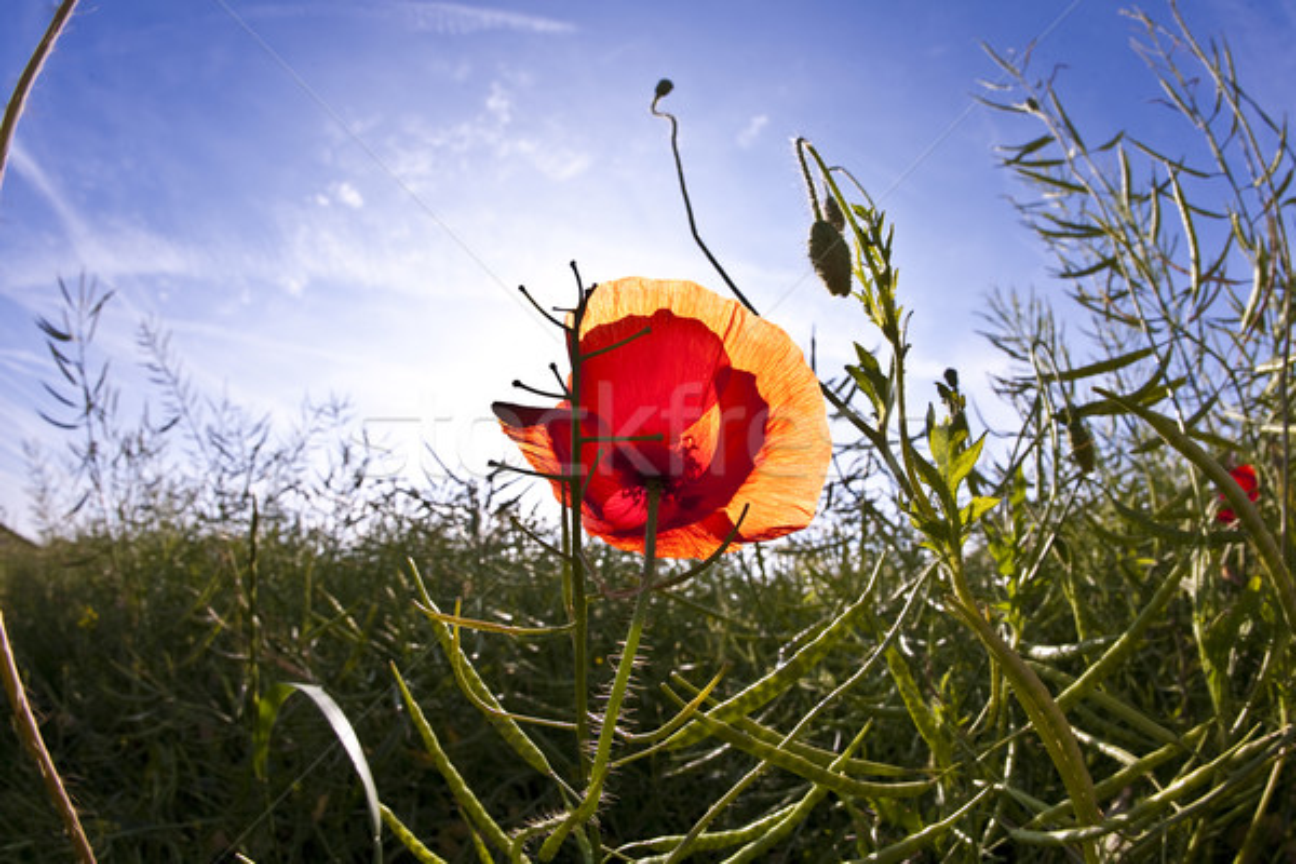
[request] How far from the camera would you say the poppy flower at x=681, y=422 is?
(A) 1.082 m
(B) 0.262 m
(C) 0.532 m
[reply] (B)
[request] Camera distance of the surface at x=750, y=422?
(A) 0.260 m
(B) 0.185 m
[reply] (A)
[request] Is it more than 0.1 m from the camera to the surface at x=787, y=515?
(A) No
(B) Yes
[reply] (B)
